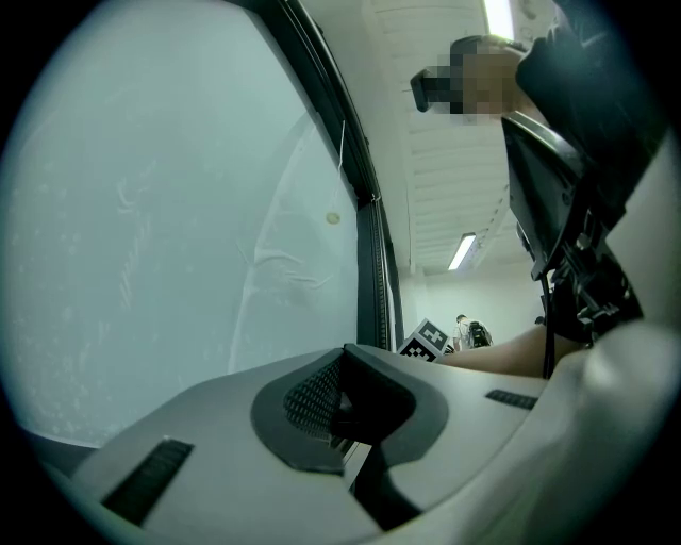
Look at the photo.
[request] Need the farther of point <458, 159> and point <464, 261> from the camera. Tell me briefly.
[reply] Point <464, 261> is further.
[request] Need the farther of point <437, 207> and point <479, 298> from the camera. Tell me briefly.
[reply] Point <479, 298> is further.
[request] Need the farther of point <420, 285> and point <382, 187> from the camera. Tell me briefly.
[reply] Point <420, 285> is further.
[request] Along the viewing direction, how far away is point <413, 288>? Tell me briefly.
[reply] 10.1 ft, roughly.
